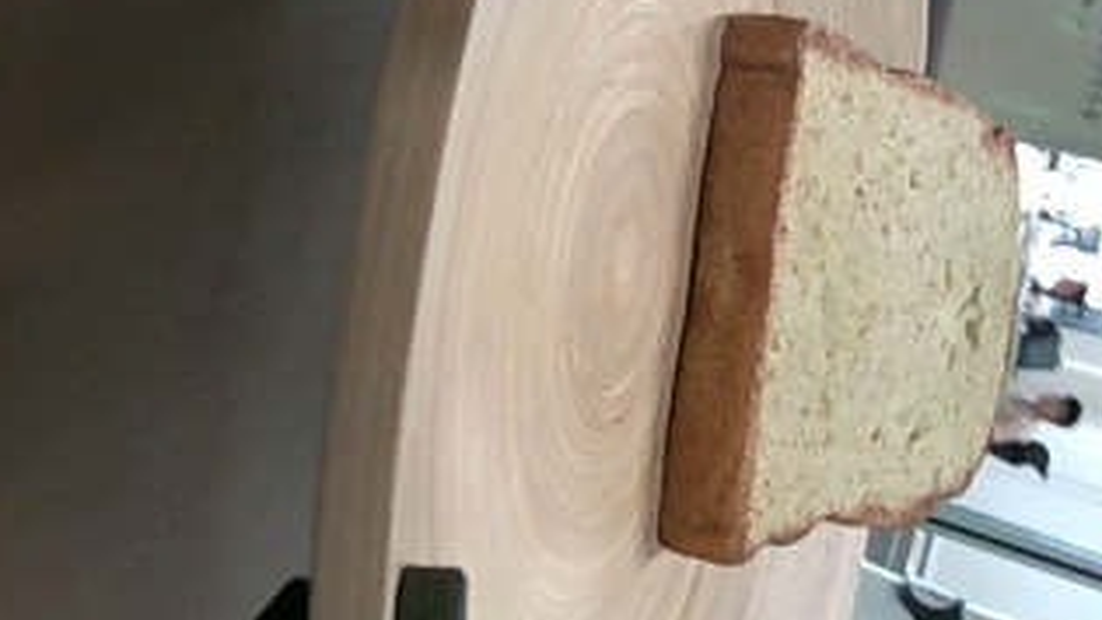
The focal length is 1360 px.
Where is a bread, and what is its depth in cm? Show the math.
Pixel: (841, 362)
Edge pixels: (820, 520), (883, 69)
Apparent size = sqrt((883 - 820)**2 + (520 - 69)**2) = 455 px
Real size ~ 10.0 cm
Depth = focal length * real size / apparent size = 1360 * 10.0 / 455 = 29.9 cm
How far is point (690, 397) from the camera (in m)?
0.273
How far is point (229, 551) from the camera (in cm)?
29.3
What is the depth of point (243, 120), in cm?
26.2
